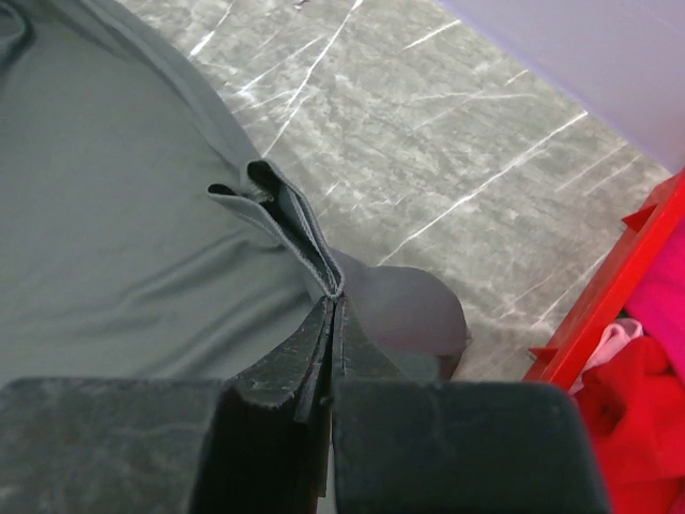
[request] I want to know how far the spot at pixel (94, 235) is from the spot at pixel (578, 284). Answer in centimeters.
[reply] around 39.9 cm
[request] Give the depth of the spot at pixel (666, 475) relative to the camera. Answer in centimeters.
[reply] around 21.3 cm
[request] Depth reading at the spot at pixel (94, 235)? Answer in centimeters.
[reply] around 33.2 cm
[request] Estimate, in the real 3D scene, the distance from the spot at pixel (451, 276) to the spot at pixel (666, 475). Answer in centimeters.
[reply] around 18.3 cm
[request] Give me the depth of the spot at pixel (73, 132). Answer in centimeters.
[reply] around 34.9 cm
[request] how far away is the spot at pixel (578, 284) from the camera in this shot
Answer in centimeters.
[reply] around 35.5 cm
